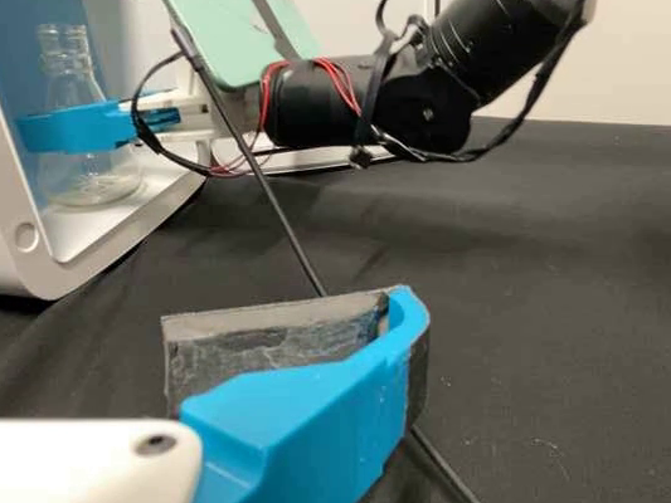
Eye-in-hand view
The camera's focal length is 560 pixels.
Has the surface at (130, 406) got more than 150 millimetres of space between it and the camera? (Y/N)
Y
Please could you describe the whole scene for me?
A black robot arm with loose cables and red wires reaches toward a white box at the left, where a blue gripper is around a clear glass flask. In the foreground is a blue gripper part with a worn grey pad, attached to something white. The table is covered with black cloth, with a pale wall behind it.
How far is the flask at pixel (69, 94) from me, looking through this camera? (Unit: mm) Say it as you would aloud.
four hundred twelve millimetres
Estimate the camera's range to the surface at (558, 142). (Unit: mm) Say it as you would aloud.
five hundred seventy-eight millimetres
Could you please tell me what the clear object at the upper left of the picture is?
It is a clear glass flask.
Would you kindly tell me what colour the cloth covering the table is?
Black
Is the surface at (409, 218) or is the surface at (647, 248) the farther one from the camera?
the surface at (409, 218)
